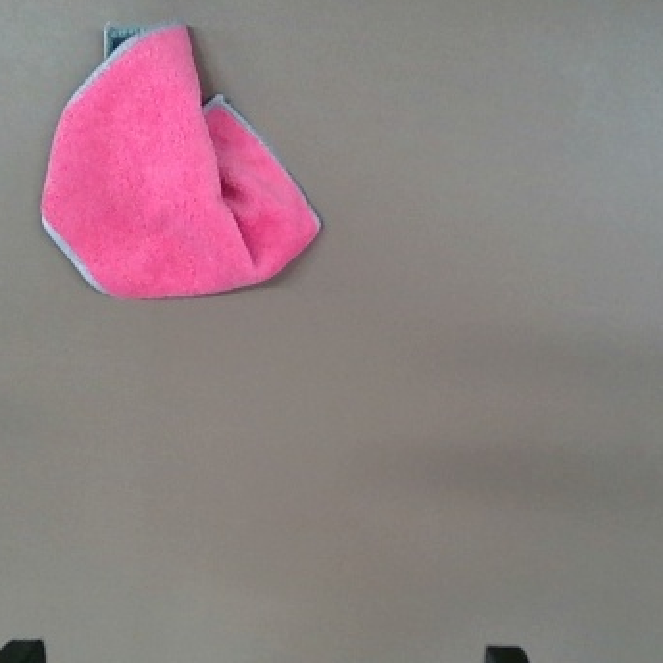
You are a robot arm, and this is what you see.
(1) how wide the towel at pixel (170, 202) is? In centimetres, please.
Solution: 16.1 cm wide.
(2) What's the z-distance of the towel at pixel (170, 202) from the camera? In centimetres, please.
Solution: Approximately 51.5 cm.
